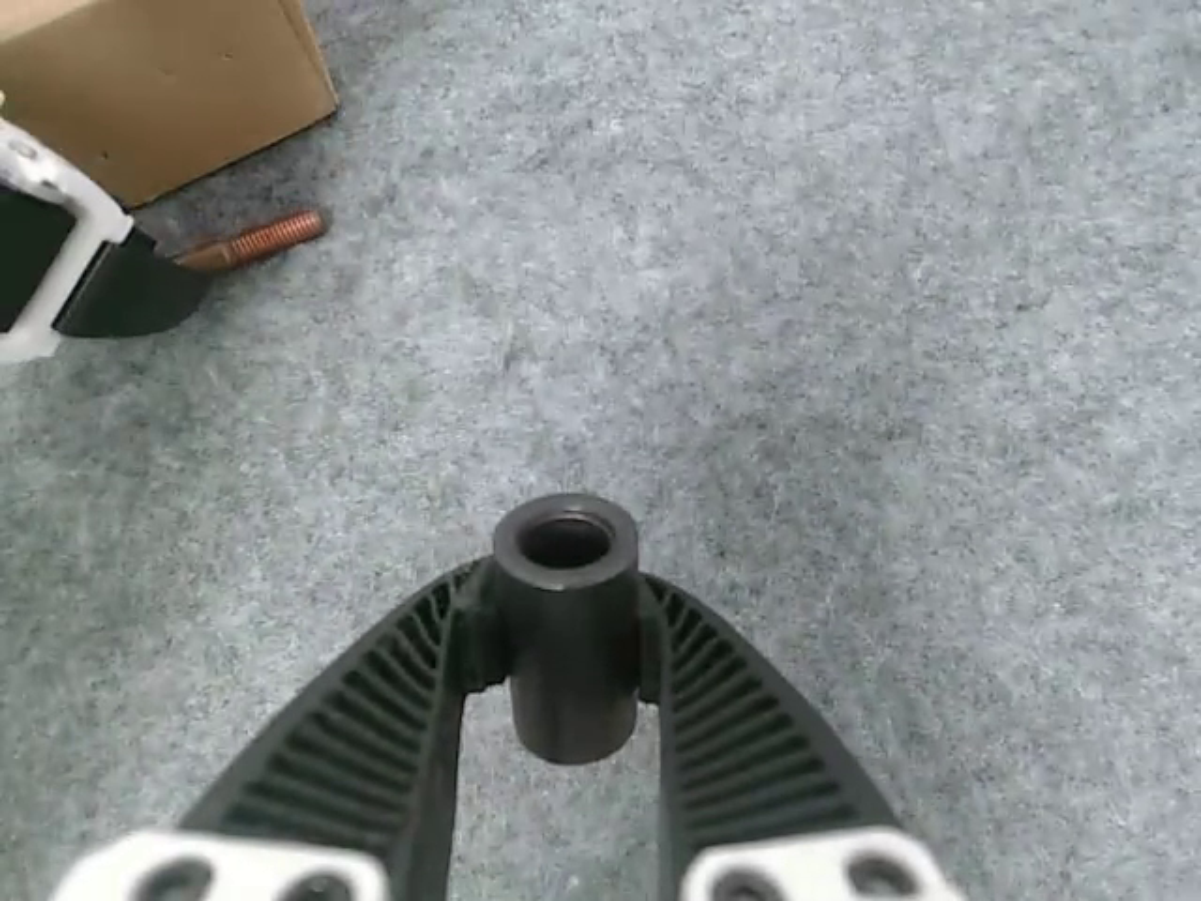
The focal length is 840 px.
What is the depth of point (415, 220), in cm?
26.7
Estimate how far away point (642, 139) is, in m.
0.271
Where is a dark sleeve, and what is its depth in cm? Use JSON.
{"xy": [562, 656], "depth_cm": 11.9}
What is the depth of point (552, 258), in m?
0.259
